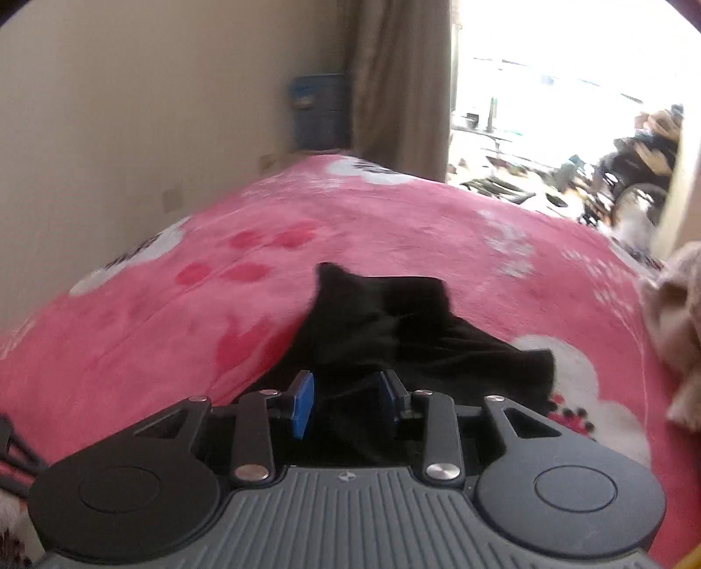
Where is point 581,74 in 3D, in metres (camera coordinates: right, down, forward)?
(1.943, -1.888, 1.697)

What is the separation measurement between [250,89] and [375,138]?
67.0 cm

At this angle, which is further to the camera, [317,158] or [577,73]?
[577,73]

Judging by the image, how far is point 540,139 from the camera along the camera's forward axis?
6.938 ft

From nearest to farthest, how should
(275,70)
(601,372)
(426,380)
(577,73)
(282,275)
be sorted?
1. (426,380)
2. (601,372)
3. (282,275)
4. (275,70)
5. (577,73)

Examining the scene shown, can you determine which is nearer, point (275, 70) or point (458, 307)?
point (458, 307)

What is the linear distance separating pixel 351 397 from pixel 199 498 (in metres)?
0.133

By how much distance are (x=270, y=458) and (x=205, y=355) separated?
0.742ft

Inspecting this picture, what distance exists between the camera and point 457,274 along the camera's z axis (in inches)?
14.45

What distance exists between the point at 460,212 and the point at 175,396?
47.1 centimetres

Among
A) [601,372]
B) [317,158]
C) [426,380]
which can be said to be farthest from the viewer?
[317,158]

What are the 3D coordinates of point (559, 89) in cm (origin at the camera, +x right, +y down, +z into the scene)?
(176.1, -176.1, 187.8)

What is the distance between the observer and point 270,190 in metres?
0.582

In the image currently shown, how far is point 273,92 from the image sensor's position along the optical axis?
51.11 inches

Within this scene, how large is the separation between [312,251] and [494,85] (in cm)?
255.5

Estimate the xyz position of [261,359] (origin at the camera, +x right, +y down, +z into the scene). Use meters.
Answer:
(-0.071, 0.048, 0.261)

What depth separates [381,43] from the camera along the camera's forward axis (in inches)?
46.94

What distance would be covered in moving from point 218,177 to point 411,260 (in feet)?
3.990

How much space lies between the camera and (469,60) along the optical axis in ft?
6.259

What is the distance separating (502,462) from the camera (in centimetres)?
5.6

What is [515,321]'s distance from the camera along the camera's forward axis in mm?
300

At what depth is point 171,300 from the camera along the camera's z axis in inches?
12.58

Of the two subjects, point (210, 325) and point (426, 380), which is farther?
point (210, 325)
